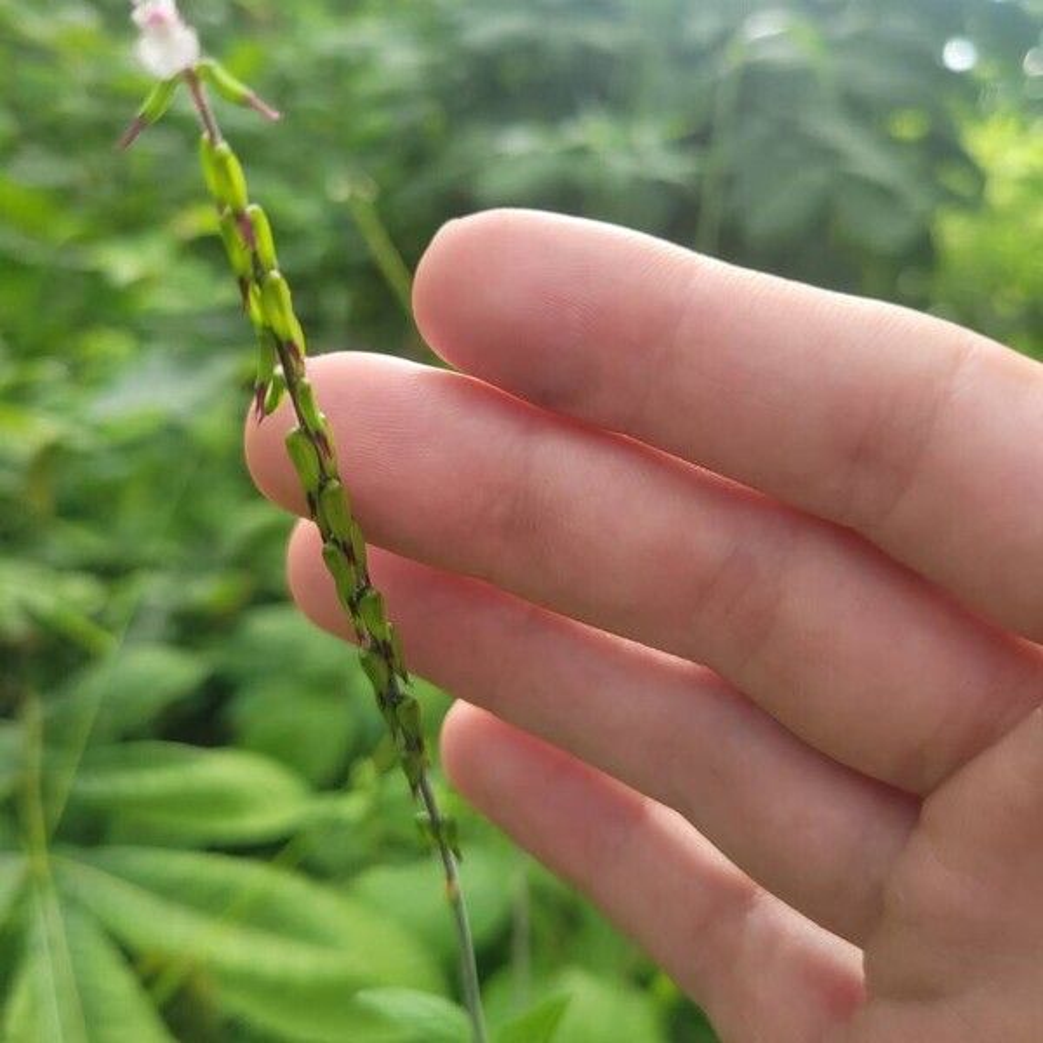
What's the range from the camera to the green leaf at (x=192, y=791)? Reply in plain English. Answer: Roughly 0.386m.
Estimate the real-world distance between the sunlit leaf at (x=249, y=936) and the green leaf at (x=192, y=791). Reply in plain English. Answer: The distance is about 0.037m.
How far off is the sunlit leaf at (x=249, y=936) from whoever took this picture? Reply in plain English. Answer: The camera is 0.362m from the sunlit leaf at (x=249, y=936).
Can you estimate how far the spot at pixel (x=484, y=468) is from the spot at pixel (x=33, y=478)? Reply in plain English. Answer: I get 0.170m.
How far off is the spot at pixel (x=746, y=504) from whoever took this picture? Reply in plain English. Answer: Looks like 0.330m.
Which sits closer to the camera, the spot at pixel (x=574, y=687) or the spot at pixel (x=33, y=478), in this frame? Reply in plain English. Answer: The spot at pixel (x=574, y=687) sits closer.
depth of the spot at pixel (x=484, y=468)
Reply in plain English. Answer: About 0.323m.
